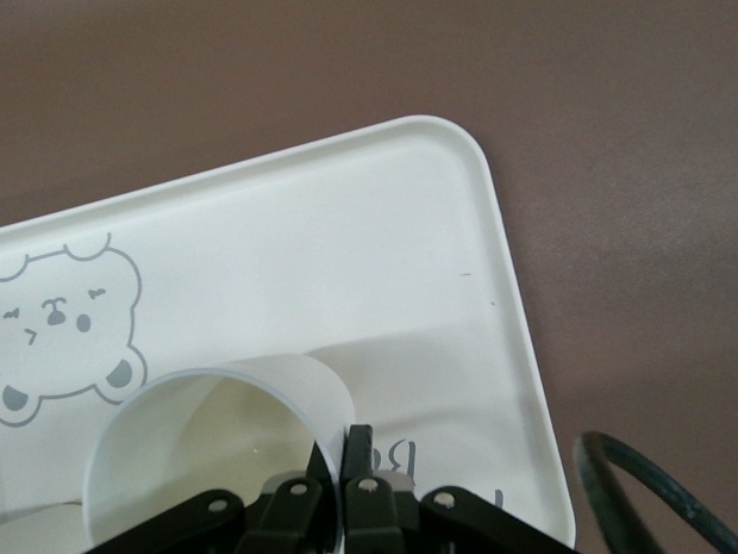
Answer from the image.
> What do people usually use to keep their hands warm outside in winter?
Gloves or mittens
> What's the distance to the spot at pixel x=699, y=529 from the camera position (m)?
0.197 m.
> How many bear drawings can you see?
Just one
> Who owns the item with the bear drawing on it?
Can't tell from the photo
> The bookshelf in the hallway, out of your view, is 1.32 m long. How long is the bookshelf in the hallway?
1.32 m
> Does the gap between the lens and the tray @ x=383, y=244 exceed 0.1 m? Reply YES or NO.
YES.
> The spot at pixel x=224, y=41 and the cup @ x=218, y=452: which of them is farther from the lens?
The spot at pixel x=224, y=41.
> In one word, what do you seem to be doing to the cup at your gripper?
Grasping
